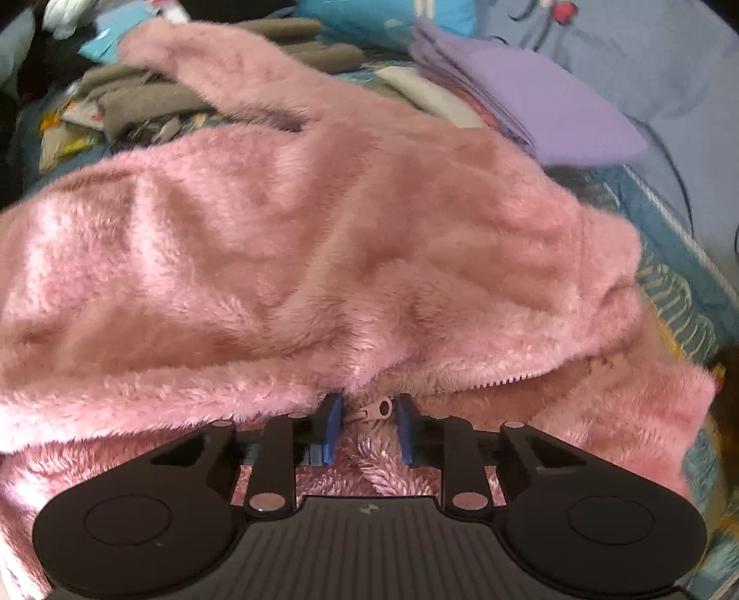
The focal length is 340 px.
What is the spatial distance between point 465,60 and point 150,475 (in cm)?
37.9

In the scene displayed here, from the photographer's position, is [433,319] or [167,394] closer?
[167,394]

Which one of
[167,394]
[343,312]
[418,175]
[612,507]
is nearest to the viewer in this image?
[612,507]

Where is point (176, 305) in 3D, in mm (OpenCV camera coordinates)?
(-92, -7, 145)

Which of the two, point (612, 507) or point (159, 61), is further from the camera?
point (159, 61)

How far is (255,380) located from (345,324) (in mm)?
45

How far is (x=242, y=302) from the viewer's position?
150 millimetres

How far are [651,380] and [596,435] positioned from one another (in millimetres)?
61

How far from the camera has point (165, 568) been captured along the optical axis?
0.111 feet

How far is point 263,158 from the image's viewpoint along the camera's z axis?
0.188 m

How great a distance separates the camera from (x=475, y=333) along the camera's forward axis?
0.151 meters

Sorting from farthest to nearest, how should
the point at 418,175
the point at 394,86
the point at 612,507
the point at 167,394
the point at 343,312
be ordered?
1. the point at 394,86
2. the point at 418,175
3. the point at 343,312
4. the point at 167,394
5. the point at 612,507

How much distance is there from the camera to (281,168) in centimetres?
18.5

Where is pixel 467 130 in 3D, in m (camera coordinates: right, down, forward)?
(0.077, -0.146, 0.227)

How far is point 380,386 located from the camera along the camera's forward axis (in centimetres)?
14.4

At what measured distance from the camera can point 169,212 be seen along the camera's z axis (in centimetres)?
16.3

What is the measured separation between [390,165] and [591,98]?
300mm

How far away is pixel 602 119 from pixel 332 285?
13.69 inches

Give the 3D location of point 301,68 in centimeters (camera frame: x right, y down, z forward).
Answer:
(-5.6, -21.0, 22.5)

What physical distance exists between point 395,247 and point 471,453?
11.9 centimetres

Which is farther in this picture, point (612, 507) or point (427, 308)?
point (427, 308)

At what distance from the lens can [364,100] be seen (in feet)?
0.765

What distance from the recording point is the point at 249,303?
0.494 feet
